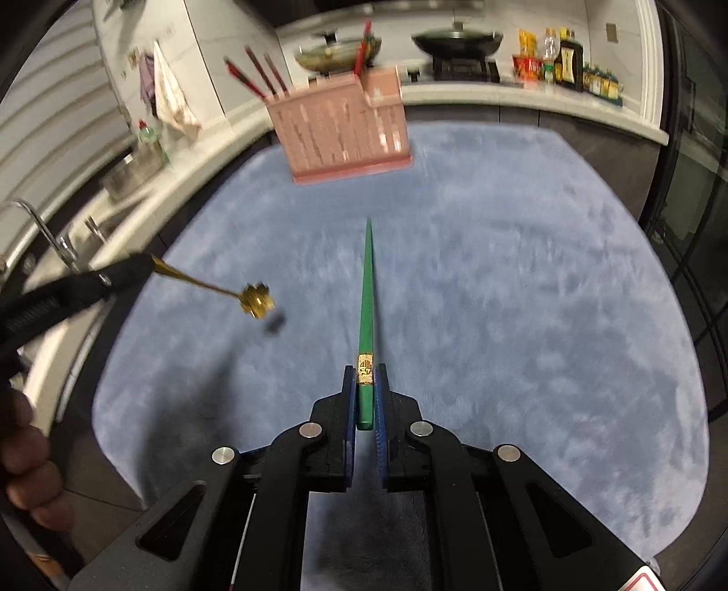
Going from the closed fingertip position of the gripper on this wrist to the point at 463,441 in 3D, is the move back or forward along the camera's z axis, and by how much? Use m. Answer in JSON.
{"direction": "forward", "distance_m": 0.022}

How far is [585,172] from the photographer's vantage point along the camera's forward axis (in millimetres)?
303

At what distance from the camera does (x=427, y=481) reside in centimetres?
6.2

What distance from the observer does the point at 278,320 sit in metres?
0.242

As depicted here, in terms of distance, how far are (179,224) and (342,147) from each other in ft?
1.225

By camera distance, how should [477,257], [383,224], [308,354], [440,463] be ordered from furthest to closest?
[383,224] → [477,257] → [308,354] → [440,463]

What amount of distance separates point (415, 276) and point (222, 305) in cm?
19.8

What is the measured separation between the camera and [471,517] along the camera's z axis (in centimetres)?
4.4

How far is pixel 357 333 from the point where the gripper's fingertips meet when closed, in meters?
0.089

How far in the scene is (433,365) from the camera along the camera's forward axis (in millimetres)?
188

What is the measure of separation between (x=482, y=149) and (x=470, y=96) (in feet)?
1.139

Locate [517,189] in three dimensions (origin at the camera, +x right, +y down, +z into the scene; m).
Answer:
(0.188, -0.145, 0.294)

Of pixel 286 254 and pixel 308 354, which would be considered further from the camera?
pixel 286 254

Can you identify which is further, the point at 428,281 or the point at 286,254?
the point at 286,254

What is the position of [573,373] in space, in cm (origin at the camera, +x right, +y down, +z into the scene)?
(14.6, 4.7, 15.6)

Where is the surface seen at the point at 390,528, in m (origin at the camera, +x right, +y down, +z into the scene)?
(0.014, 0.131, 0.127)

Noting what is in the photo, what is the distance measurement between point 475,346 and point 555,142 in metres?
0.472

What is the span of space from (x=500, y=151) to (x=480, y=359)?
1.182 ft

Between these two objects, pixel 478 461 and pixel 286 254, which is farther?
pixel 286 254

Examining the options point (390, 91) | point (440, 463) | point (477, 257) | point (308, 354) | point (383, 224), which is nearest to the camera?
point (440, 463)

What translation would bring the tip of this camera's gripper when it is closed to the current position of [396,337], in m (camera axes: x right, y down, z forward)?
(0.022, -0.013, 0.078)

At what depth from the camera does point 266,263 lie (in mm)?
295

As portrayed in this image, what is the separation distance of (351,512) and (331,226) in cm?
27.7

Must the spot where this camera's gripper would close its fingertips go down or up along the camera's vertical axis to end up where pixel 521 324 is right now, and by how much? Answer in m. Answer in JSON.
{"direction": "up", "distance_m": 0.023}

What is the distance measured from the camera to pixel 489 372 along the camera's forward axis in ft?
0.573

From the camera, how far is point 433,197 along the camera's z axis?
0.308 m

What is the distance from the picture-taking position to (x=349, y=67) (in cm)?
71.0
